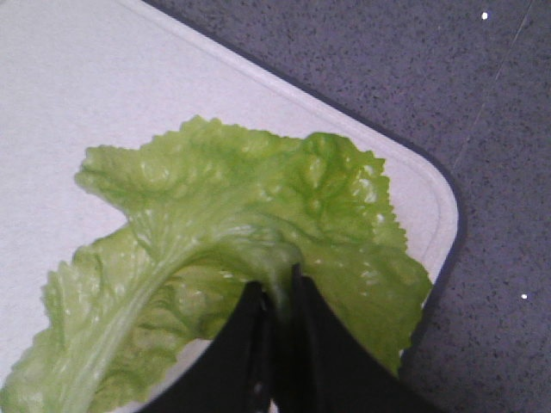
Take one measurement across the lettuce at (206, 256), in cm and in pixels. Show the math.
True size ≈ 13.3 cm
Endpoints: (48, 278), (402, 230)
Size in pixels = sqrt((402 - 48)^2 + (278 - 230)^2) = 357 px
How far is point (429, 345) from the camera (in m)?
0.199
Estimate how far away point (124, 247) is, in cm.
14.6
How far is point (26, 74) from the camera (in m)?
0.227
